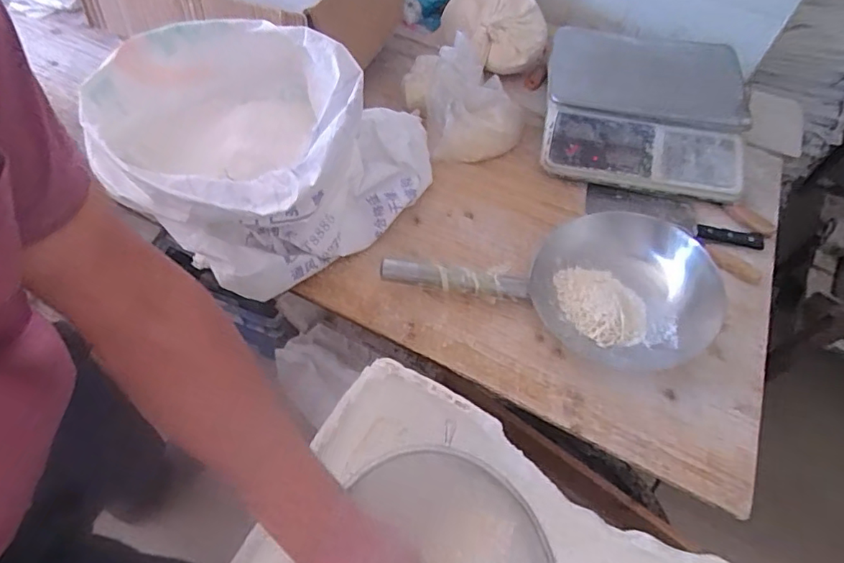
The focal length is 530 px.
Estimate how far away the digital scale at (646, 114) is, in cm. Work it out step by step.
Opposite edges: (546, 98), (750, 123)
True span ≈ 37.0 cm
Apparent span = sqrt((750 - 546)^2 + (123 - 98)^2) = 206 px
Depth = focal length * true span / apparent span = 530 * 37.0 / 206 = 95.2 cm
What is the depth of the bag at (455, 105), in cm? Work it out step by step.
Opposite edges: (428, 54), (491, 159)
True span ≈ 21.9 cm
Apparent span = sqrt((491 - 428)^2 + (159 - 54)^2) = 122 px
Depth = focal length * true span / apparent span = 530 * 21.9 / 122 = 95.1 cm
